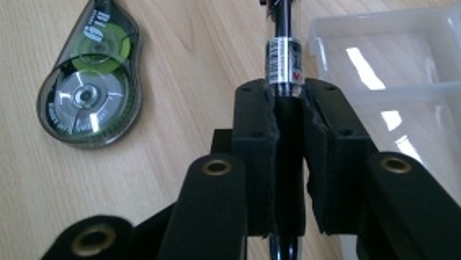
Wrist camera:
Input: Between saying the correction tape dispenser is on the photo's right and saying it is on the photo's left, which is the mistake, the second or the first?
Output: The first.
Input: With columns numbered from the right edge, is the column shift that would bring the correction tape dispenser to the centre positive or negative?
Output: Negative.
